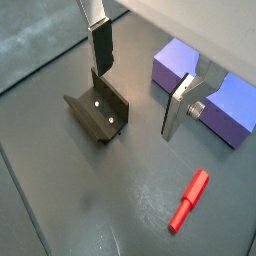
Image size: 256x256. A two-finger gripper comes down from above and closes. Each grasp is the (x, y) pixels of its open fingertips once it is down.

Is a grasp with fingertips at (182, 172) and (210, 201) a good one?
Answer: Yes

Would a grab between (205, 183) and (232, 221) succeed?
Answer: No

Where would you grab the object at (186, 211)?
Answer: [[177, 189], [199, 213]]

